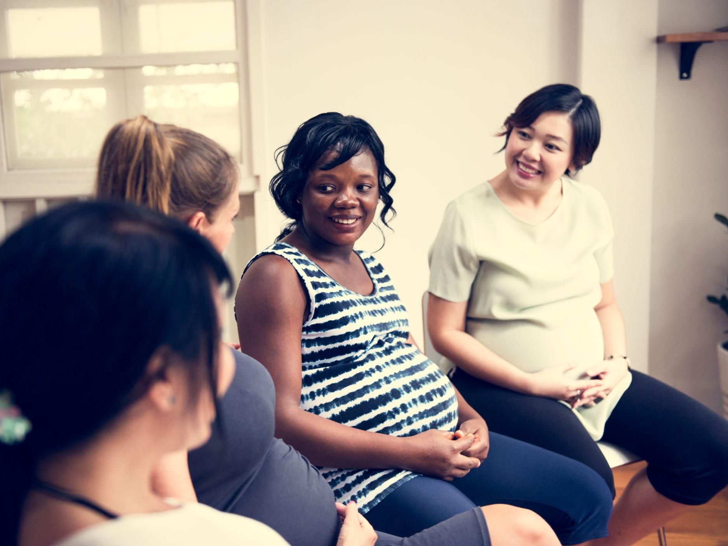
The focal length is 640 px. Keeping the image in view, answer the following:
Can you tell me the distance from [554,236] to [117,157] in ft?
3.84

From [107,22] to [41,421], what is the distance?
2.54 m

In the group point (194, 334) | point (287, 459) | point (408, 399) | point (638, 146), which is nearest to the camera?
point (194, 334)

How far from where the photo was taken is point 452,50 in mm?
2569

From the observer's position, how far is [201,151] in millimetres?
996

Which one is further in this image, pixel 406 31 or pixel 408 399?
pixel 406 31

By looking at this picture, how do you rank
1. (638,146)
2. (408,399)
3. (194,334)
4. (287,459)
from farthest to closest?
(638,146), (408,399), (287,459), (194,334)

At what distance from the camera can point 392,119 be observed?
260cm

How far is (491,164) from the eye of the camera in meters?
2.65

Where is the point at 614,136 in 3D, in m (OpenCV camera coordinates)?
(0.98, -0.53, 2.50)

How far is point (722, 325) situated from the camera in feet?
8.81

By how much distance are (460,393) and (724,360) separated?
4.53 ft

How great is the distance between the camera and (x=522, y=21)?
254 cm

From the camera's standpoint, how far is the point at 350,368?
1242mm

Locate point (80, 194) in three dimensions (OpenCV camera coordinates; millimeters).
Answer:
(-1231, -339, 2755)

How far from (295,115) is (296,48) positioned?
10.3 inches

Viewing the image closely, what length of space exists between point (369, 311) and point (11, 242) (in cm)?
84

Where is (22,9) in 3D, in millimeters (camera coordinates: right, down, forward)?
(-1428, -1103, 2656)

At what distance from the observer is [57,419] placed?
533 mm

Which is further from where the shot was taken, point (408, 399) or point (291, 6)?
point (291, 6)

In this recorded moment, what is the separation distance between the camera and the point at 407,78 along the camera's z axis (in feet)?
8.46

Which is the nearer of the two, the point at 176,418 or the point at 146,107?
the point at 176,418

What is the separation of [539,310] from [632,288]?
1124 mm
